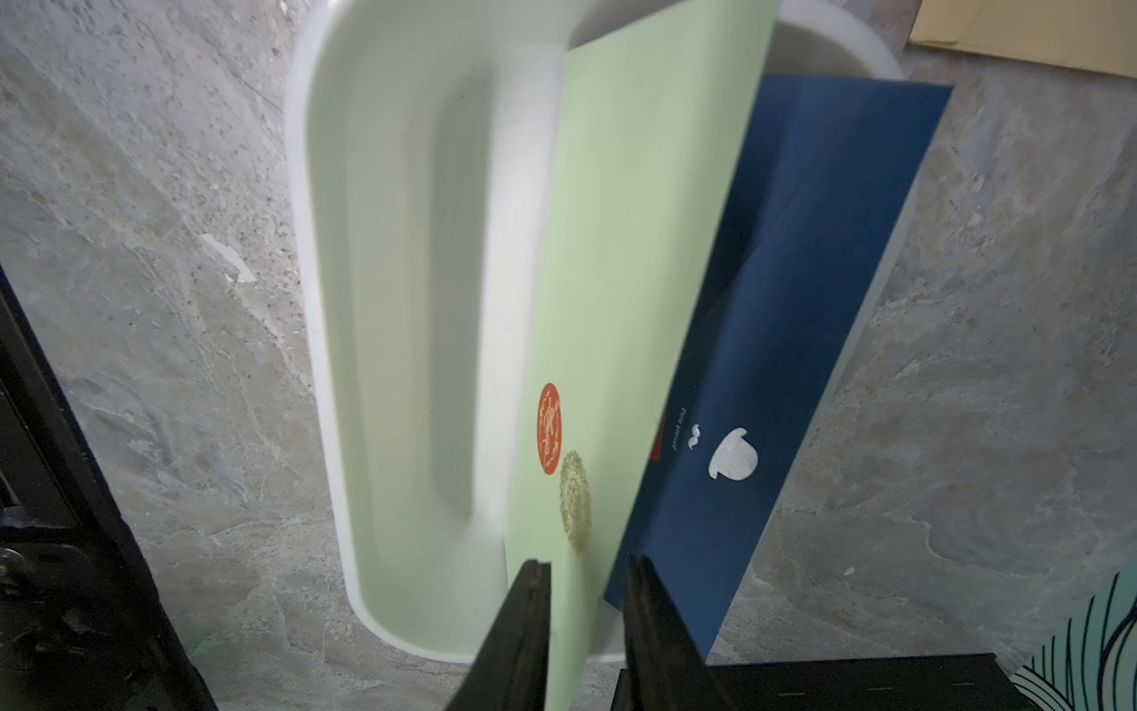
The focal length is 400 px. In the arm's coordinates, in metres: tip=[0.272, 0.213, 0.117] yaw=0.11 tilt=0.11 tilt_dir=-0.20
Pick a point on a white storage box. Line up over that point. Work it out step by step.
White storage box: at (307, 247)
Going straight down, the gripper lands at: (581, 579)
Error right in the image ≈ -0.066 m
Error up in the image ≈ 0.063 m
Image right, in the arm's axes = (cos(yaw), sin(yaw)) = (cos(0.11), sin(0.11)) = (0.994, 0.110)
Image up, in the arm's axes = (-sin(yaw), cos(yaw)) = (-0.110, 0.994)
Move = error right × image right + error up × image up = -0.066 × (0.994, 0.110) + 0.063 × (-0.110, 0.994) = (-0.073, 0.055) m
Target = tip + move = (0.272, 0.213) + (-0.073, 0.055) = (0.199, 0.268) m
Length of the move = √((-0.073)² + 0.055²) = 0.091 m
Already lined up (within 0.02 m)? 0.091 ≥ 0.02, so no
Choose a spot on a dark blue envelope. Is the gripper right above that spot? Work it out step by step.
Dark blue envelope: at (800, 309)
Going straight down, the gripper lands at: (581, 579)
Error right in the image ≈ 0.068 m
Error up in the image ≈ 0.045 m
Image right, in the arm's axes = (cos(yaw), sin(yaw)) = (cos(0.11), sin(0.11)) = (0.994, 0.110)
Image up, in the arm's axes = (-sin(yaw), cos(yaw)) = (-0.110, 0.994)
Move = error right × image right + error up × image up = 0.068 × (0.994, 0.110) + 0.045 × (-0.110, 0.994) = (0.063, 0.052) m
Target = tip + move = (0.272, 0.213) + (0.063, 0.052) = (0.335, 0.265) m
Length of the move = √(0.063² + 0.052²) = 0.082 m
Lined up (within 0.02 m)? 0.082 ≥ 0.02, so no
